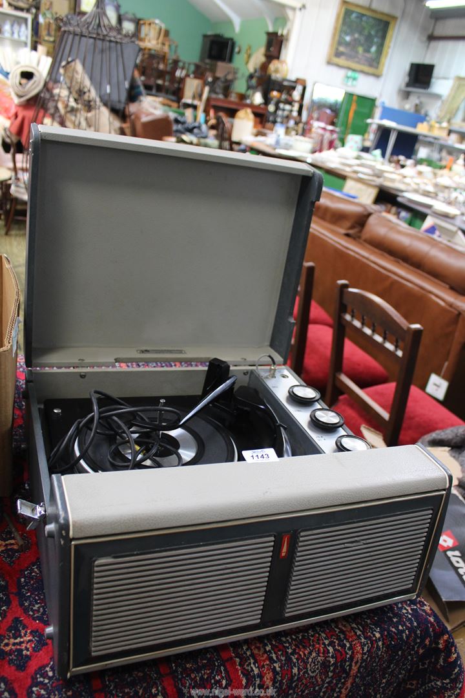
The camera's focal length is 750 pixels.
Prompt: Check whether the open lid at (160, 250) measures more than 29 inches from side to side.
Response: no

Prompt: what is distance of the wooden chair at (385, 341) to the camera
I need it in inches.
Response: 65 inches

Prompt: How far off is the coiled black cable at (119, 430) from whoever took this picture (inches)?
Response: 36 inches

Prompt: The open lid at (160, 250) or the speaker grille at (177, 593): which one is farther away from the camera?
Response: the open lid

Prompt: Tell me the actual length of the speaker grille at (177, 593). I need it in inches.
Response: 7 inches

